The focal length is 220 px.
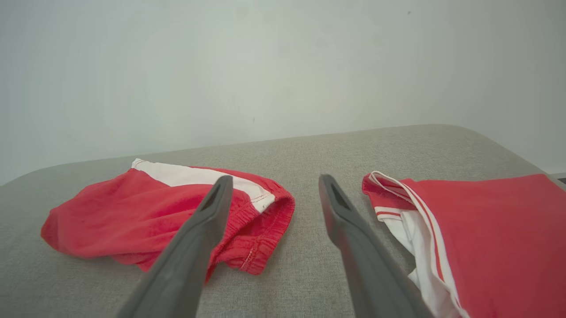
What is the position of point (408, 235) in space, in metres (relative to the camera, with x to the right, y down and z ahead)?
(0.105, 0.063, 0.176)

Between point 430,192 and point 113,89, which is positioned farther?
point 113,89

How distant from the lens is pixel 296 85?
505 millimetres

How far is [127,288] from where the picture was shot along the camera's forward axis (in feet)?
0.61

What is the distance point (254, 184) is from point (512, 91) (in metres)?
0.67

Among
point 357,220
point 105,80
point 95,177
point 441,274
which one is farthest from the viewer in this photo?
point 105,80

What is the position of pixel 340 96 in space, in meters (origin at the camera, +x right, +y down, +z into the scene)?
(0.142, -0.146, 0.513)

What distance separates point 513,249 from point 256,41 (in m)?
0.50

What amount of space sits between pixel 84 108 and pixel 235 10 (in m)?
0.46

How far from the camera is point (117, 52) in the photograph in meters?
0.47

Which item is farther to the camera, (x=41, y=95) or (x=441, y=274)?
(x=41, y=95)

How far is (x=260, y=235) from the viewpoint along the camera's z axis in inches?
7.22

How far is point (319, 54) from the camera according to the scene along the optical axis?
470mm

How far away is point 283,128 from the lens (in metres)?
0.56

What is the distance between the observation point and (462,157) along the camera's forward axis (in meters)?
0.29

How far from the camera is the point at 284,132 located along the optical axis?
56.6cm

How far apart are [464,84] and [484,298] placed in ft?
1.74

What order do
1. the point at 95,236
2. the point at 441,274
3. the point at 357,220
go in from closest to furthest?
the point at 357,220 < the point at 441,274 < the point at 95,236

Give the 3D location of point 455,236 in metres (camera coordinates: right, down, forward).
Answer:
(0.133, 0.059, 0.161)

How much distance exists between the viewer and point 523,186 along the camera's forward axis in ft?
0.67

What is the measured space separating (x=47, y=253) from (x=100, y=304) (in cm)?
11.9

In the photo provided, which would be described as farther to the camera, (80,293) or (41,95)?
(41,95)

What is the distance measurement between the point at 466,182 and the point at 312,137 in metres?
0.23
